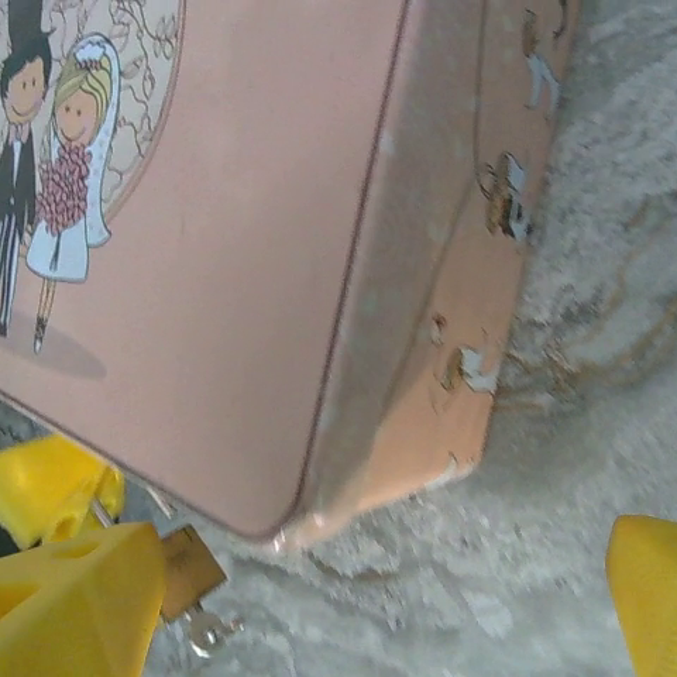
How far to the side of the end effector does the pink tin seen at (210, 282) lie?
Should be 1.5 inches to the left.

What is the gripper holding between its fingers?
Nothing

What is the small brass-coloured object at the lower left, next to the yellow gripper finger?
A padlock

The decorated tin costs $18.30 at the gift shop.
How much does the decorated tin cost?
The decorated tin costs $18.30.

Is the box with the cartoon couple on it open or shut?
Shut

